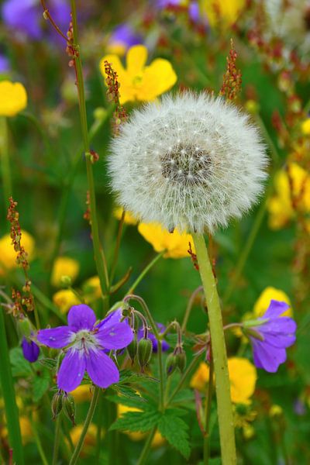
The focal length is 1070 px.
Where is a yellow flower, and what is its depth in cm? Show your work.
Location: (140, 75)
Edges: (99, 63), (173, 84)
Apparent size = sqrt((173 - 99)**2 + (84 - 63)**2) = 77 px
True size ~ 2.9 cm
Distance = focal length * true size / apparent size = 1070 * 2.9 / 77 = 40.3 cm
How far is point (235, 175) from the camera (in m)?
0.34
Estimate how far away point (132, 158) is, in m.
0.34
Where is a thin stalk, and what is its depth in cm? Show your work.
Location: (208, 415)
Edges: (205, 464), (211, 359)
Apparent size = sqrt((211 - 205)**2 + (464 - 359)**2) = 105 px
True size ~ 3.4 cm
Distance = focal length * true size / apparent size = 1070 * 3.4 / 105 = 34.6 cm
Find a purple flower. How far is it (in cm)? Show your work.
Location: (87, 346)
Edges: (57, 384), (121, 310)
Apparent size = sqrt((121 - 57)**2 + (384 - 310)**2) = 98 px
True size ~ 2.9 cm
Distance = focal length * true size / apparent size = 1070 * 2.9 / 98 = 31.7 cm
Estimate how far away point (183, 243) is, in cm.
38.1
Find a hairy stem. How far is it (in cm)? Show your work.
Location: (217, 354)
Edges: (201, 235), (232, 464)
Apparent size = sqrt((232 - 201)**2 + (464 - 235)**2) = 231 px
True size ~ 7.0 cm
Distance = focal length * true size / apparent size = 1070 * 7.0 / 231 = 32.4 cm
